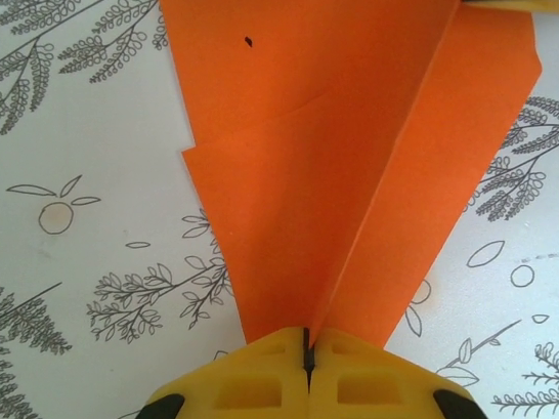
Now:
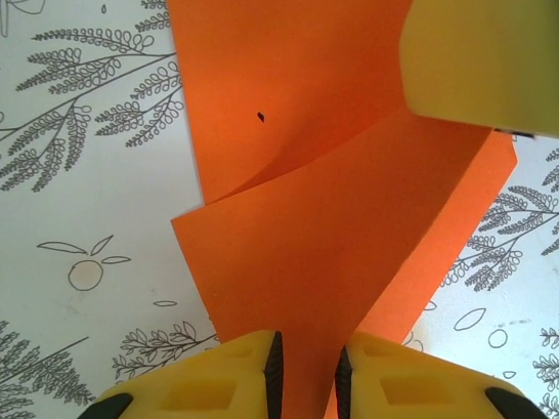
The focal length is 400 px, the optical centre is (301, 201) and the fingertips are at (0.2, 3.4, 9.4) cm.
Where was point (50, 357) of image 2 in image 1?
[25, 304]
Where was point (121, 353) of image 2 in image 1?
[95, 299]
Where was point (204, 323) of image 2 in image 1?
[179, 264]
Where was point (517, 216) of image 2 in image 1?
[535, 132]
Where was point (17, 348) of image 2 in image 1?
out of view
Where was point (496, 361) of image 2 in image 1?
[522, 302]
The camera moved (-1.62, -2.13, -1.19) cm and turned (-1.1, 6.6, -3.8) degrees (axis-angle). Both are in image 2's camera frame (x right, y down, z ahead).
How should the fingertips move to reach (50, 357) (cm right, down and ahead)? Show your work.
Match in image 1: (25, 304)
Lens distortion: small
Without the rotation = (25, 304) rotated by (1.1, -6.6, 3.8) degrees = (-55, 283)
Parallax in x = -55 - 50 = -105 px
Pixels from centre = -55 - 301 = -356 px
Depth = (focal length * move right - pixels from centre * move ahead) / parallax = (400 * (-1.62) - (-356) * (-1.19)) / (-105) = (-648 - 423.64) / (-105) = -1071.64 / (-105) = 10.2 cm
Right of the camera = (x - centre x) * depth / focal length = (50 - 301) * 10.2 / 400 = -6.4 cm
Down from the camera = (y - centre y) * depth / focal length = (357 - 201) * 10.2 / 400 = 4.0 cm
From the fingertips = (right, down, depth) - fingertips = (-6.4, 4.0, 10.2) - (0.2, 3.4, 9.4) = (-6.6, 0.6, 0.8) cm
Would the fingertips close on that exact spot? no
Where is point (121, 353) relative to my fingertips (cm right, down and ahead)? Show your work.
Match in image 1: (95, 299)
Lens distortion: small
Without the rotation = (95, 299) rotated by (1.1, -6.6, 3.8) degrees = (27, 281)
Parallax in x = 27 - 121 = -94 px
Pixels from centre = 27 - 301 = -274 px
Depth = (focal length * move right - pixels from centre * move ahead) / parallax = (400 * (-1.62) - (-274) * (-1.19)) / (-94) = (-648 - 326.06) / (-94) = -974.06 / (-94) = 10.4 cm
Right of the camera = (x - centre x) * depth / focal length = (121 - 301) * 10.4 / 400 = -4.7 cm
Down from the camera = (y - centre y) * depth / focal length = (353 - 201) * 10.4 / 400 = 4.0 cm
From the fingertips = (right, down, depth) - fingertips = (-4.7, 4.0, 10.4) - (0.2, 3.4, 9.4) = (-4.9, 0.6, 1.0) cm
Would the fingertips close on that exact spot? maybe
